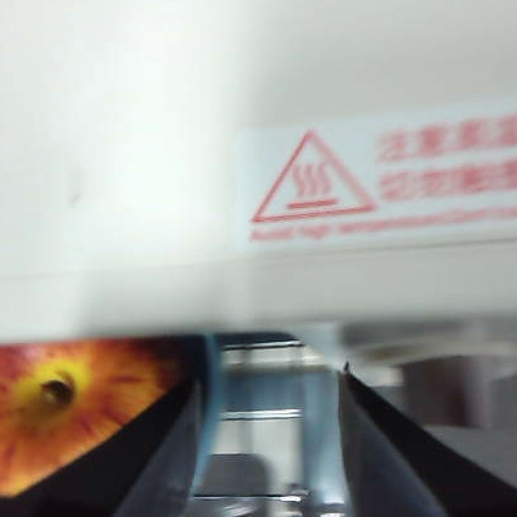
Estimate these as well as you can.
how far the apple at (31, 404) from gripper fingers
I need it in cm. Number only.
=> 7.6
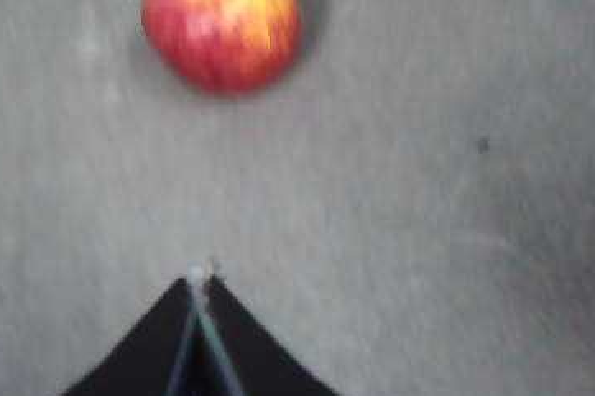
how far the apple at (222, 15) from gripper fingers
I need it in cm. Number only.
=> 23.5
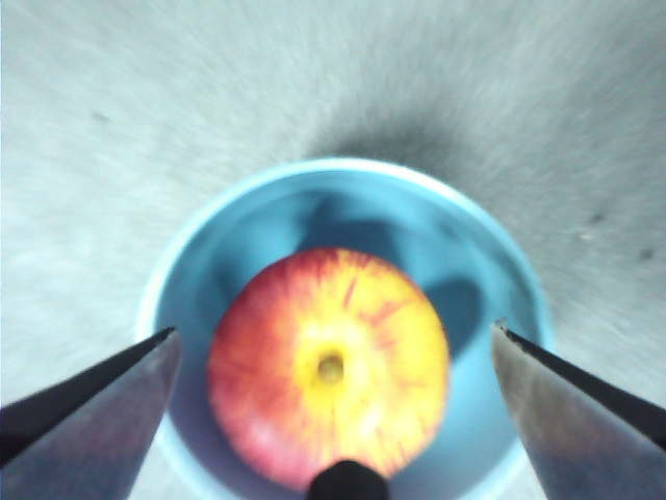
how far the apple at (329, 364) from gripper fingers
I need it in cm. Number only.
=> 0.9
